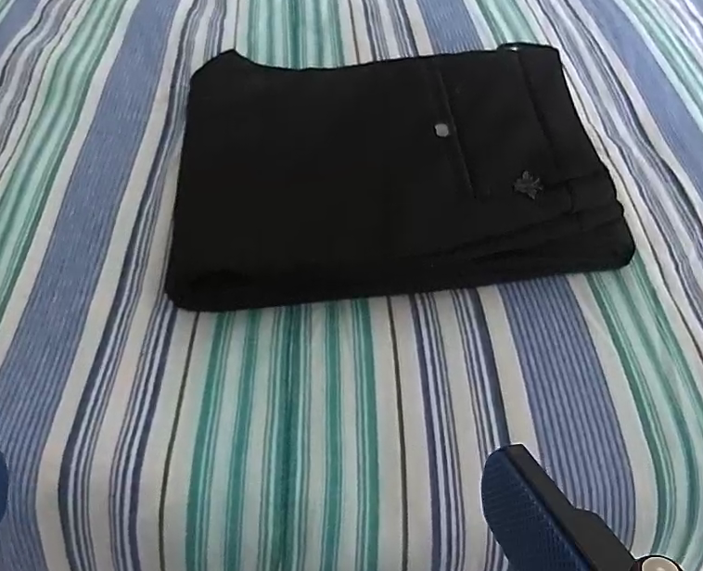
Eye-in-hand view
(1) At which pixel can you see the striped bedspread, and how far away, in mm?
Solution: x=249, y=412, 299 mm
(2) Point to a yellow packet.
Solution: I don't see the yellow packet anywhere in the frame.
(3) Find the black pants and give the pixel.
Solution: x=391, y=175
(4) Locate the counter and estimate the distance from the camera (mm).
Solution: The camera can't see the counter from here.
(5) In this picture, how far from the camera is pixel x=438, y=520? Tell me briefly.
Solution: About 262 mm.
(6) Distance, pixel x=347, y=366 to pixel x=500, y=435? Tell me briefly.
Solution: It comes to 94 mm.
